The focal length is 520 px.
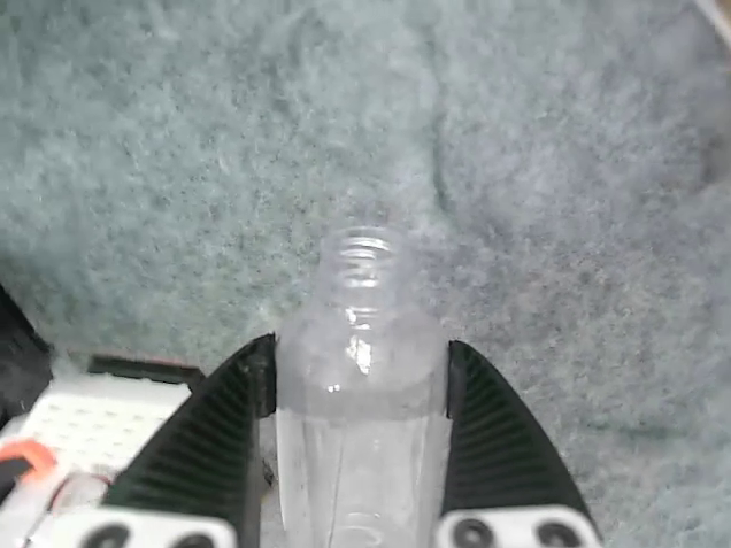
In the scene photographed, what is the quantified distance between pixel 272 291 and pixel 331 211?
4.0cm

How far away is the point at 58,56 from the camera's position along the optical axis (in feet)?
0.534

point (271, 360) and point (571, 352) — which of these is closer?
point (271, 360)

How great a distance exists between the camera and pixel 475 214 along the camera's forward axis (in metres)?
0.181

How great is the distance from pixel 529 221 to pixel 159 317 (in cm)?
14.5

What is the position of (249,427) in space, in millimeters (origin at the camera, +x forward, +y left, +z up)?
(104, 23, -31)

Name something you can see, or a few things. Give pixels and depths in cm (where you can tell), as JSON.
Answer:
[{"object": "white perforated plate", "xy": [67, 424], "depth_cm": 21.6}, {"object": "clear bottle", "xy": [360, 344]}]

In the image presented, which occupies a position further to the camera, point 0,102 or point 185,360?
point 185,360

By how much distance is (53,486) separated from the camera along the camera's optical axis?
0.732 feet

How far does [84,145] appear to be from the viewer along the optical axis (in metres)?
0.176

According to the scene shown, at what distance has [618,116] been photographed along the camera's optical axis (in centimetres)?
16.4

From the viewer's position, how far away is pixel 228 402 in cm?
10.8

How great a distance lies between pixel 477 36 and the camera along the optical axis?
0.155 metres

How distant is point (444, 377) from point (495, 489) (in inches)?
2.01

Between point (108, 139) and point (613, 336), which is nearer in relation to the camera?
point (108, 139)

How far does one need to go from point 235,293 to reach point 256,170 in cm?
5.0

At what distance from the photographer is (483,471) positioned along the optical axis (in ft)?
0.298

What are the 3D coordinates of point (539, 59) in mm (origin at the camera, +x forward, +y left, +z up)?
(157, -53, 65)
